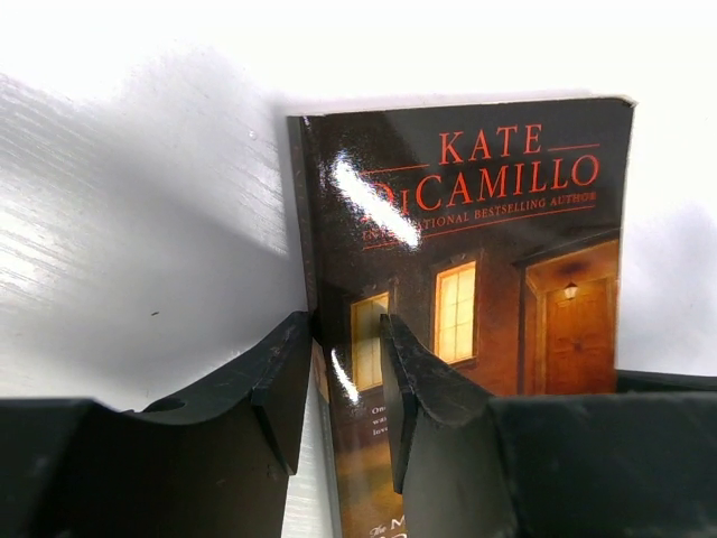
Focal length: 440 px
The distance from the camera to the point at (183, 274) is 4.9 inches.
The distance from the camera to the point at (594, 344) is 7.1 inches.
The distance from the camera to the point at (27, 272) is 4.3 inches.
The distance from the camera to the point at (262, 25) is 4.5 inches.
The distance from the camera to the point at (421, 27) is 5.2 inches.
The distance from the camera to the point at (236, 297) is 5.3 inches.
